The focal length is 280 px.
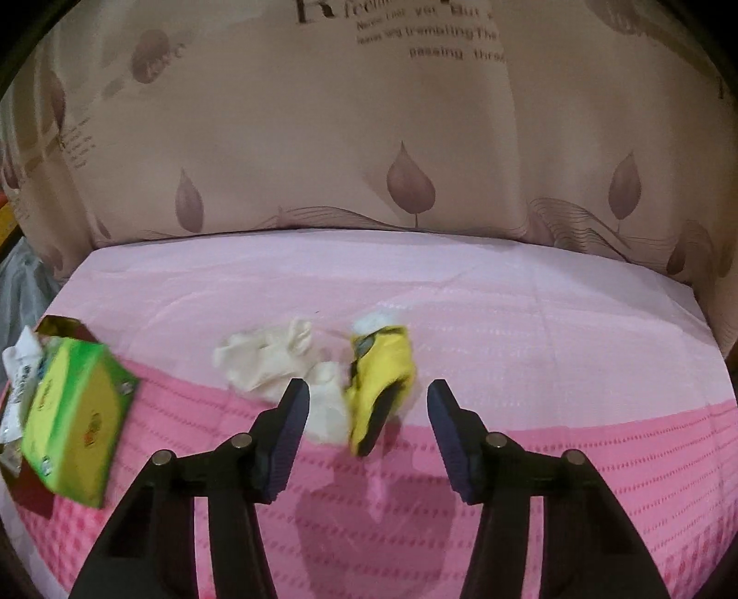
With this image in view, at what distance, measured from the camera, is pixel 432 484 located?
0.139 meters

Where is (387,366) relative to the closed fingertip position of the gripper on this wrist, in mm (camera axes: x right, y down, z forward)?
(8, -9, 12)

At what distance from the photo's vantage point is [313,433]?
0.481 ft

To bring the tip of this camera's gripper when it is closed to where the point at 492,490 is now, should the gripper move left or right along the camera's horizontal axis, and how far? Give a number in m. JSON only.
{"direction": "right", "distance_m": 0.030}

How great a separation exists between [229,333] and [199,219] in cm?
19.8

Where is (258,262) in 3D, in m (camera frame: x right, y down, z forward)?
(-0.118, -0.053, 0.286)

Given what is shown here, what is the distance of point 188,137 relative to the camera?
234mm

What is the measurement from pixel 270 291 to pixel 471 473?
0.766ft

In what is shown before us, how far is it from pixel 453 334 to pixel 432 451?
3.58 inches

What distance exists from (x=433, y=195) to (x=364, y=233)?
87 millimetres

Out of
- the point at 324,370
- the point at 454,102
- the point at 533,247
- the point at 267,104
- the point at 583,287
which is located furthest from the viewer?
the point at 533,247

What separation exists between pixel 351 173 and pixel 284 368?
200 mm

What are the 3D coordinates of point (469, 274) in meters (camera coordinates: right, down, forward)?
(0.093, -0.034, 0.249)

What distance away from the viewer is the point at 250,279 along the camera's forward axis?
0.269m

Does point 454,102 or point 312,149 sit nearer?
point 454,102

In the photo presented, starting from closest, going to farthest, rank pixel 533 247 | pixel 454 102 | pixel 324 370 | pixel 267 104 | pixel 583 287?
pixel 324 370 → pixel 454 102 → pixel 267 104 → pixel 583 287 → pixel 533 247

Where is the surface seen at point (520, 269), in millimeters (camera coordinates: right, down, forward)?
(149, -42, 250)

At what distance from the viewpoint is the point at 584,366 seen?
0.578ft

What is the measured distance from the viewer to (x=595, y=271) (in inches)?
9.60

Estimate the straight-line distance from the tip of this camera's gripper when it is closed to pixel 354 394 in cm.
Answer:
2.0

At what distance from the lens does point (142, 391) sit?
0.603ft

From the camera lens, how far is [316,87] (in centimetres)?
19.3

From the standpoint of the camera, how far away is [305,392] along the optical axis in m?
0.108

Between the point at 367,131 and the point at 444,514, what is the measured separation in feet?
0.964

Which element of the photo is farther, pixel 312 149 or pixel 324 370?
pixel 312 149

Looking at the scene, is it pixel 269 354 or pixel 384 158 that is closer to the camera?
pixel 269 354

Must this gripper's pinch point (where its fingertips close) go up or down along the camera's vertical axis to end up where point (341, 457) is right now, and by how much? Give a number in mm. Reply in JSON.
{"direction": "down", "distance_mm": 51}
